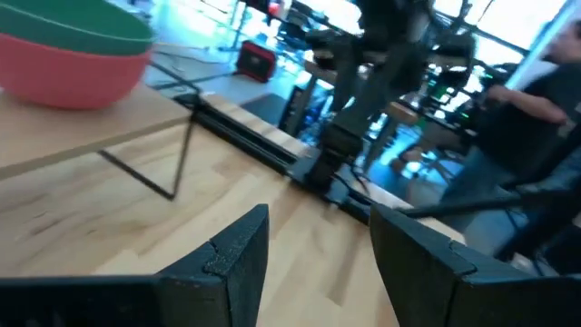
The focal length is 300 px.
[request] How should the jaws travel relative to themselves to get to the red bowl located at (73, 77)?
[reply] Left 7.7 inches; up 1.7 inches; forward 6.2 inches.
